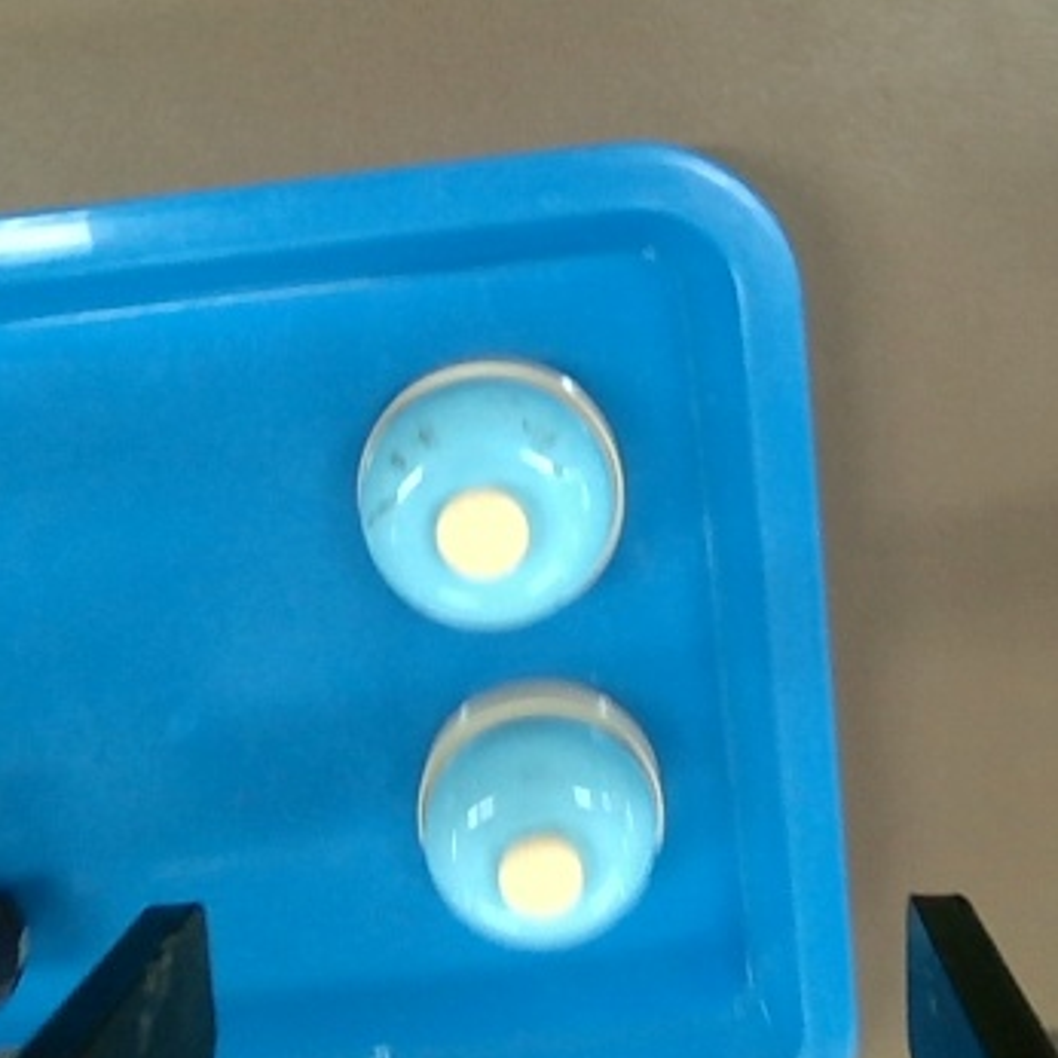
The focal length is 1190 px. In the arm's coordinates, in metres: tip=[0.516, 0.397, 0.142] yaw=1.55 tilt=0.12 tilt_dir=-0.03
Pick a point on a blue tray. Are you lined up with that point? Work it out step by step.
Blue tray: pixel (790, 668)
Going straight down, the gripper lands at: (589, 593)
Gap right in the picture ≈ 0.048 m
Gap up in the picture ≈ -0.011 m
Picture right, in the arm's axes = (cos(yaw), sin(yaw)) = (cos(1.55), sin(1.55)) = (0.021, 1.000)
Picture up, in the arm's axes = (-sin(yaw), cos(yaw)) = (-1.000, 0.021)
Move = gap right × picture right + gap up × picture up = 0.048 × (0.021, 1.000) + (-0.011) × (-1.000, 0.021) = (0.012, 0.048) m
New position = tip + move = (0.516, 0.397) + (0.012, 0.048) = (0.528, 0.445) m
Distance to move = √(0.012² + 0.048²) = 0.049 m
Lined up (within 0.02 m)? 0.049 ≥ 0.02, so no
